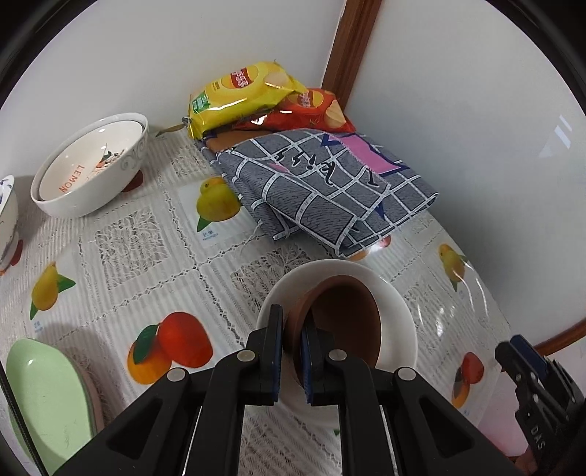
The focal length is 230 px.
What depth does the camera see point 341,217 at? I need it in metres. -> 0.182m
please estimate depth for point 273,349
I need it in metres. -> 0.082m
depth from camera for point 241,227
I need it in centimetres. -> 23.8cm
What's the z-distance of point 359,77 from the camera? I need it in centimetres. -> 40.2cm
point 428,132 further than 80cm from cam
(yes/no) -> no
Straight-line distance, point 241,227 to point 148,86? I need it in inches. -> 12.3in
